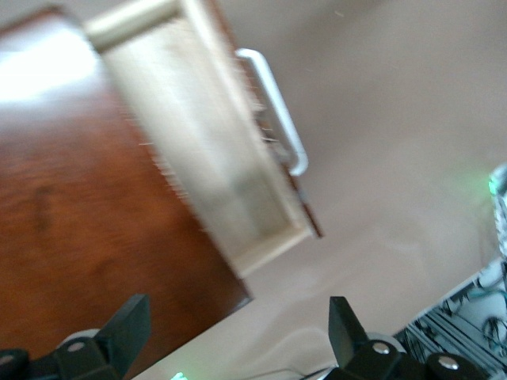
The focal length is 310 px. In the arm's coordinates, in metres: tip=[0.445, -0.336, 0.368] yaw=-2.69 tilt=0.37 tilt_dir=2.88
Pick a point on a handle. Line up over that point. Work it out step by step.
Handle: at (250, 55)
Spot straight below the gripper: (191, 180)
Offset right in the image ~ 0.078 m
Offset up in the image ~ 0.148 m
Image right, in the arm's axes = (cos(yaw), sin(yaw)) = (cos(-2.69), sin(-2.69)) = (-0.900, -0.436)
Image up, in the arm's axes = (-sin(yaw), cos(yaw)) = (0.436, -0.900)
Move = offset right * image right + offset up * image up = 0.078 * (-0.900, -0.436) + 0.148 * (0.436, -0.900) = (-0.006, -0.167) m
Goal = tip + move = (0.445, -0.336) + (-0.006, -0.167) = (0.439, -0.503) m
Distance to move = sqrt((-0.006)**2 + (-0.167)**2) = 0.167 m
Lined up before the move (within 0.02 m)? 0.167 >= 0.02, so no
